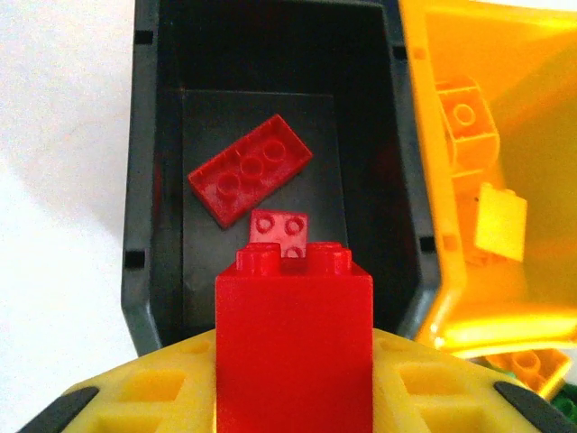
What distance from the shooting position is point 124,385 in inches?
2.55

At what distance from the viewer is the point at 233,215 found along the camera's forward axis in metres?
0.189

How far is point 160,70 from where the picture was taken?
0.485ft

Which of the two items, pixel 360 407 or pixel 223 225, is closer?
pixel 360 407

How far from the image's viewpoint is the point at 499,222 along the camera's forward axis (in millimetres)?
202

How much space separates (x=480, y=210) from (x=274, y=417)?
17.7 centimetres

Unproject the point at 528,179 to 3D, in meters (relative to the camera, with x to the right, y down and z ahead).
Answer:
(0.156, -0.023, 0.229)

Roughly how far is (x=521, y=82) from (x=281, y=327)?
24.3 cm

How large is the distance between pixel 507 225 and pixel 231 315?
190 millimetres

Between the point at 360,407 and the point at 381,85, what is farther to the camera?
the point at 381,85

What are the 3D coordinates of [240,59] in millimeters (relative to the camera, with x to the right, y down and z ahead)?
(-27, -87, 196)

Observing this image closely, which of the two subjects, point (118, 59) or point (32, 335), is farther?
point (118, 59)

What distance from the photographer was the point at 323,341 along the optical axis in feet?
0.238

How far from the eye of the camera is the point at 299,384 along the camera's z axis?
73mm

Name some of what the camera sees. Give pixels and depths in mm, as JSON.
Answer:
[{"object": "red brick", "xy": [294, 343], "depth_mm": 73}, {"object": "black bin", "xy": [144, 180], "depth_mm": 131}]

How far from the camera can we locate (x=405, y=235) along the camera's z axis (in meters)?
0.151

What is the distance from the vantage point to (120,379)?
0.067m

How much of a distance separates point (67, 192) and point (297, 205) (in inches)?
5.17
